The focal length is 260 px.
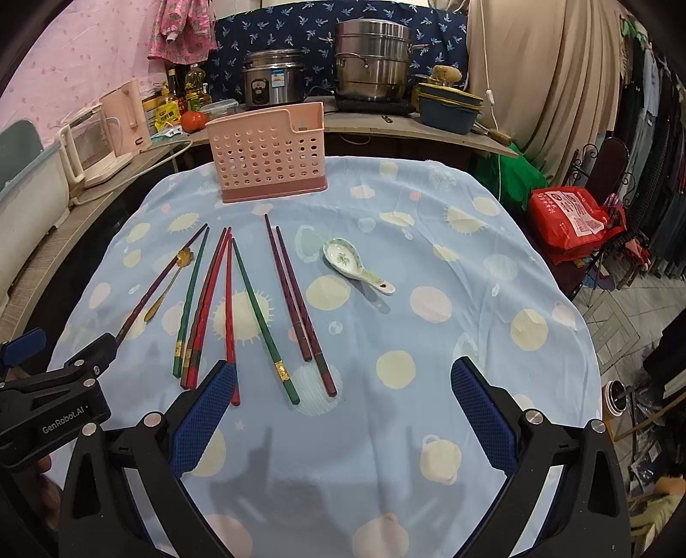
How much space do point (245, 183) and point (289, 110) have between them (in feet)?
0.48

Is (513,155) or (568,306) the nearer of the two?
(568,306)

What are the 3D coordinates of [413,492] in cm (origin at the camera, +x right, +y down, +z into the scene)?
(5.0, 15.0, 14.9)

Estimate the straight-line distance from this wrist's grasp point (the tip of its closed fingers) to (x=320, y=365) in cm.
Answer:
9.9

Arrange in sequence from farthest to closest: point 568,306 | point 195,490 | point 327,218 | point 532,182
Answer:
point 532,182 > point 327,218 > point 568,306 > point 195,490

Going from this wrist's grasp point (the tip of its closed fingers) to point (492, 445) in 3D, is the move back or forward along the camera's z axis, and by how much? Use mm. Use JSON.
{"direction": "back", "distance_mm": 61}

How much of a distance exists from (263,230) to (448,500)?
0.37 meters

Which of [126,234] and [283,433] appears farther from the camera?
[126,234]

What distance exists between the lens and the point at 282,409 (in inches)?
7.73

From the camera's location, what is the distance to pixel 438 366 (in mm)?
220

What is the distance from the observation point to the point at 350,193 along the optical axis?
416mm

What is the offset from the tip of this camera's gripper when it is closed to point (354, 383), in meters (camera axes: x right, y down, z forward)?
(0.007, 0.043, 0.083)

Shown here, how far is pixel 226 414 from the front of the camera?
18.8cm

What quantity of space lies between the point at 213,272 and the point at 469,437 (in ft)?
1.05

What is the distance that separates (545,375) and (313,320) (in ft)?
0.80

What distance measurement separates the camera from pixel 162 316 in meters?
0.25

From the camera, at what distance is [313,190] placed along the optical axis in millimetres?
420

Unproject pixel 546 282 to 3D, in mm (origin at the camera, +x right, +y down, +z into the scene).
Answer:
(251, -8, 262)

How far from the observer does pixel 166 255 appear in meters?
0.32

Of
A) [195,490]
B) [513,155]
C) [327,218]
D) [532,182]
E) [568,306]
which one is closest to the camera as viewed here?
[195,490]

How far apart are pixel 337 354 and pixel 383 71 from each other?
89.8 centimetres

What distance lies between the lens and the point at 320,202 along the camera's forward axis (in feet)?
1.28

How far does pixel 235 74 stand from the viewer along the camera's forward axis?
0.90 meters

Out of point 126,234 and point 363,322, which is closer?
point 363,322

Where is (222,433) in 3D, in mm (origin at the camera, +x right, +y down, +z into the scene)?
(-100, 118, 177)

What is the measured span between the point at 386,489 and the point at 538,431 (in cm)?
14.4

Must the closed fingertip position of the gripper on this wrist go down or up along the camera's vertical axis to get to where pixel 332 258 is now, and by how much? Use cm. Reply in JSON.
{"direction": "up", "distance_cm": 7.1}
